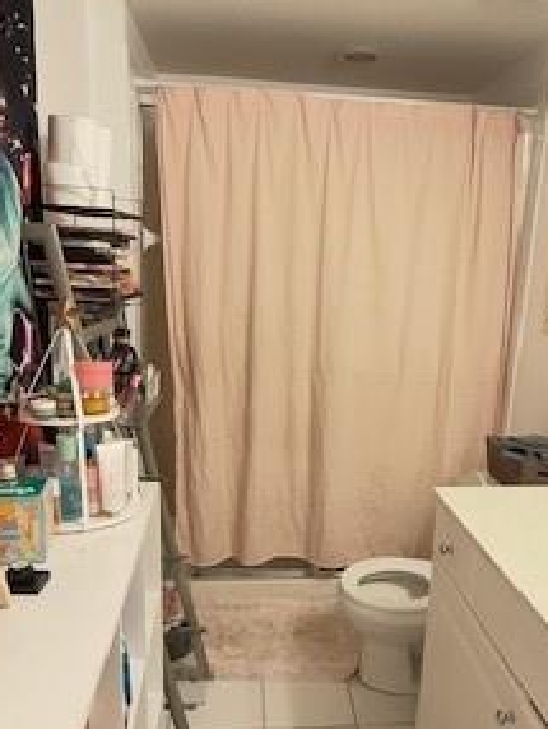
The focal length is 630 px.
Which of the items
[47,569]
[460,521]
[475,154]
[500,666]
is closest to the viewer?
[47,569]

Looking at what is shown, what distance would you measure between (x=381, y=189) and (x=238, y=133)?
1.73 feet

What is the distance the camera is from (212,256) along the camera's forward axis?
7.51 feet

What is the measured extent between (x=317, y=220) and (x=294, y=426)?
76 centimetres

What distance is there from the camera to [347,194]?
229cm

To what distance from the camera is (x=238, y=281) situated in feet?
7.59

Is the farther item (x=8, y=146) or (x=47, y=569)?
(x=8, y=146)

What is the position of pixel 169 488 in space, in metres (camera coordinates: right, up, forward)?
(-0.41, -0.51, 2.52)

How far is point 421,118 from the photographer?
2.27 metres

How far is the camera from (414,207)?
2.31m

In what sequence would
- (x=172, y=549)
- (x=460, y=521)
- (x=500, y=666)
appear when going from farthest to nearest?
1. (x=172, y=549)
2. (x=460, y=521)
3. (x=500, y=666)

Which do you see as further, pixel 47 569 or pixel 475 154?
pixel 475 154

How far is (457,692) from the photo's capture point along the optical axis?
1.37 m

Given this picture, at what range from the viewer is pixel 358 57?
2450mm

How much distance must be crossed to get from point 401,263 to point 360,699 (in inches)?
60.0

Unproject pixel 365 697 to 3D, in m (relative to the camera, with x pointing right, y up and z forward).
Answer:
(0.31, -1.12, 1.98)

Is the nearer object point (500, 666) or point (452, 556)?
point (500, 666)

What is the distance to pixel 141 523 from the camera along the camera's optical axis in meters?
1.19

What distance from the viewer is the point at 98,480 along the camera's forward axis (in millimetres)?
1168

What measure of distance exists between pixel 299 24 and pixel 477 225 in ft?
2.95

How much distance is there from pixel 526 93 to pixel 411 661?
2.08 m

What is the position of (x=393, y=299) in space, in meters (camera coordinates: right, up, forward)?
(0.45, 0.22, 2.34)

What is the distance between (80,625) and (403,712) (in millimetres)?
1492
